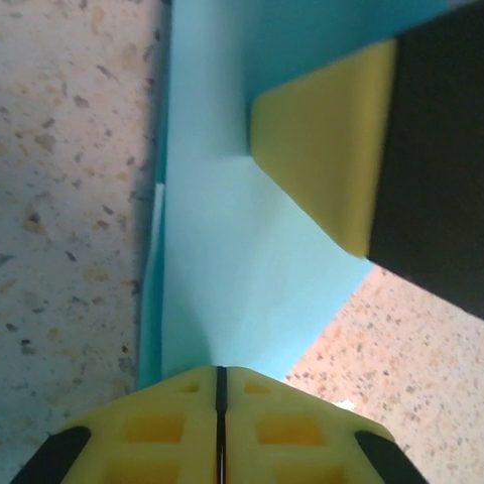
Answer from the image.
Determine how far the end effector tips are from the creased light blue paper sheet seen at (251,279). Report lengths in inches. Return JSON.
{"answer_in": 1.0}
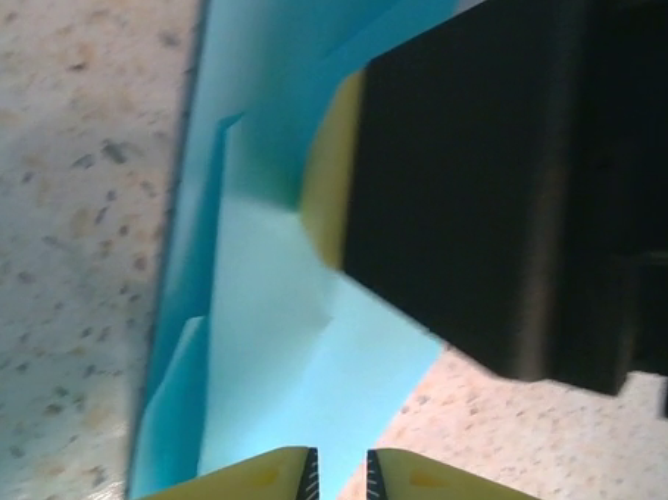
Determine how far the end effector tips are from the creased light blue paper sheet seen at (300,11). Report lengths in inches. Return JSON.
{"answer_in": 4.1}
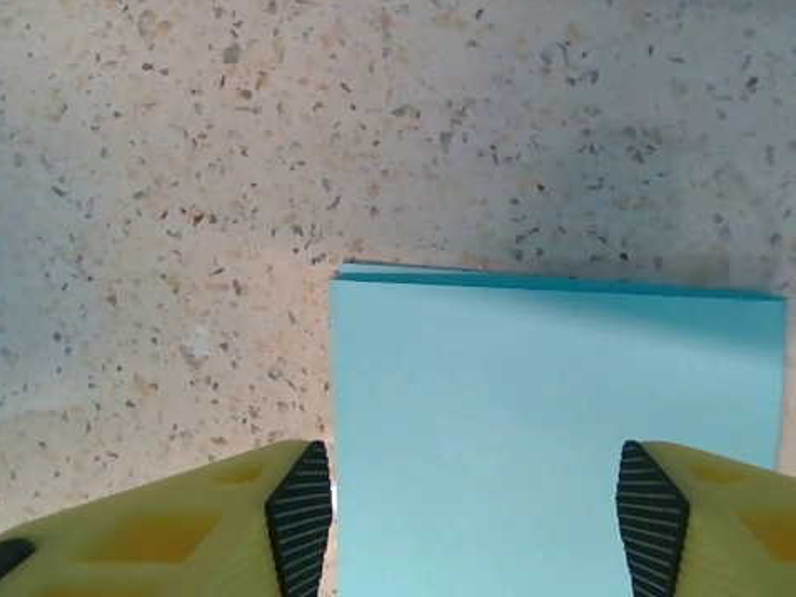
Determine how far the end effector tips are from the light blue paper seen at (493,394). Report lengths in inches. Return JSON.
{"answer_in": 2.0}
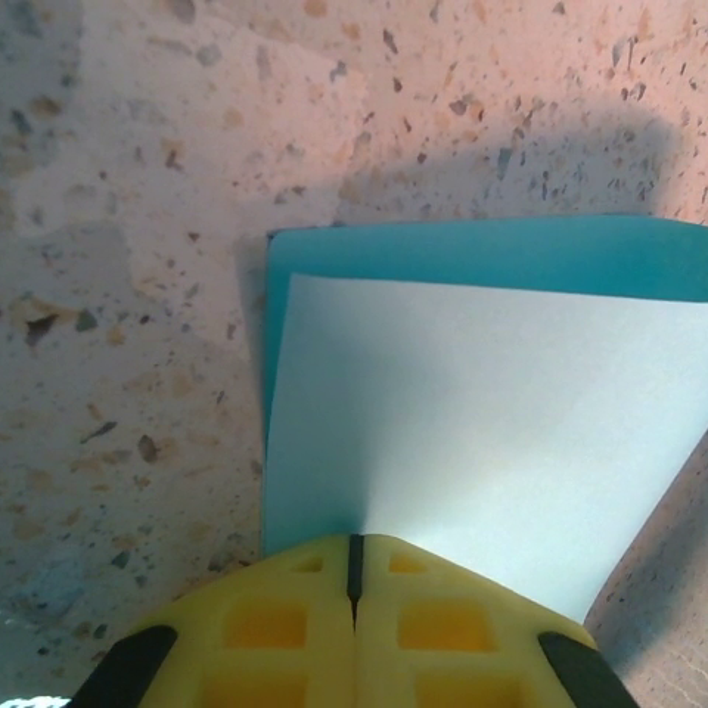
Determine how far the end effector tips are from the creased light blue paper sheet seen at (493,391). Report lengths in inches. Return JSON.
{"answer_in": 1.4}
